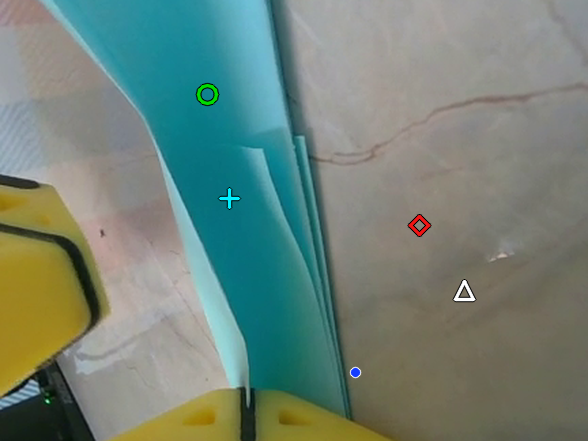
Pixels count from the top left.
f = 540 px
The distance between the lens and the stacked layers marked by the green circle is 3.2 inches.
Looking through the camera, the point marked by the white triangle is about 2.4 inches away.
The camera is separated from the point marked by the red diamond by 2.5 inches.
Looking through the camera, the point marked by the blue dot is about 3.2 inches away.
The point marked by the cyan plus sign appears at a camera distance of 3.3 inches.
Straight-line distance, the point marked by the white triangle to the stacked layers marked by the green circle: 1.9 inches.
